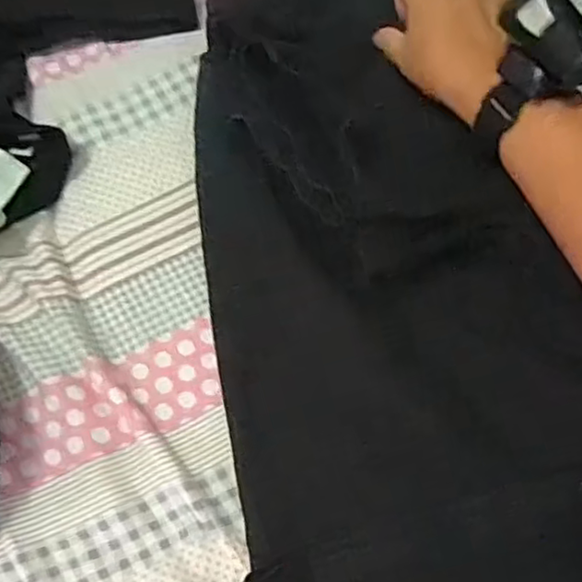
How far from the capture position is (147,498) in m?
0.371

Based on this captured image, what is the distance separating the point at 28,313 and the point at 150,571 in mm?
186

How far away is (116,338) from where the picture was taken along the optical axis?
16.51 inches

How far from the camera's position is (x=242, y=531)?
13.77 inches

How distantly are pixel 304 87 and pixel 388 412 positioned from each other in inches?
8.60

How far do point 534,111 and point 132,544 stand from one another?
341mm

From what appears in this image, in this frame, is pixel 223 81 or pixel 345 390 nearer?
pixel 345 390

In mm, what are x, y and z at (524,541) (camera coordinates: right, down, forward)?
(132, 142, 313)

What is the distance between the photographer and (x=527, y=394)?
1.144 feet

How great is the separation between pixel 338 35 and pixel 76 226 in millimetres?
221

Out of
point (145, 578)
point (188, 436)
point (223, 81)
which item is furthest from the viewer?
point (223, 81)

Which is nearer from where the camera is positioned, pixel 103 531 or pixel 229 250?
pixel 103 531

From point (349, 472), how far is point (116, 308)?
18.9 cm

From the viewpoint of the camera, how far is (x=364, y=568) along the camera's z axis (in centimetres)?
33.0

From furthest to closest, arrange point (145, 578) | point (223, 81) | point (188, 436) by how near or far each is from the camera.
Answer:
point (223, 81)
point (188, 436)
point (145, 578)

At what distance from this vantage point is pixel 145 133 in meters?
0.492

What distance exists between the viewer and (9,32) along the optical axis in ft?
1.739

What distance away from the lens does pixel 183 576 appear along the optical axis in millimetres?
344

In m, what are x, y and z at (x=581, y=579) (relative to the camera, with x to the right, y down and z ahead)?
(0.158, 0.157, 0.292)

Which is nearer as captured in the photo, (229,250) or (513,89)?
(513,89)

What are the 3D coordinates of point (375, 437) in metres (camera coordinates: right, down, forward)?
(0.051, 0.089, 0.356)

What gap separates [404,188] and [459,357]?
113 millimetres

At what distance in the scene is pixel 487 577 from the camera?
31.2cm
